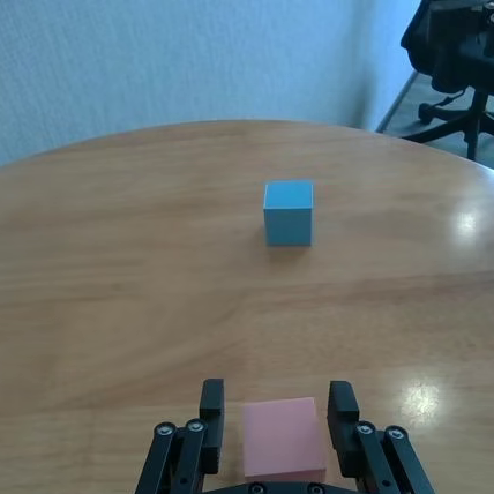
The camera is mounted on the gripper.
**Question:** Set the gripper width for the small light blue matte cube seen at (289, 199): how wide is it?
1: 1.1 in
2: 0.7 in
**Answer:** 1: 1.1 in

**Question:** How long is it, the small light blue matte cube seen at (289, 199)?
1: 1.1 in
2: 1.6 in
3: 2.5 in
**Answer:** 2: 1.6 in

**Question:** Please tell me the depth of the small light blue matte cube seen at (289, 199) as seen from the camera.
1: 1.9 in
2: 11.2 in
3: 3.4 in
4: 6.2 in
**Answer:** 2: 11.2 in

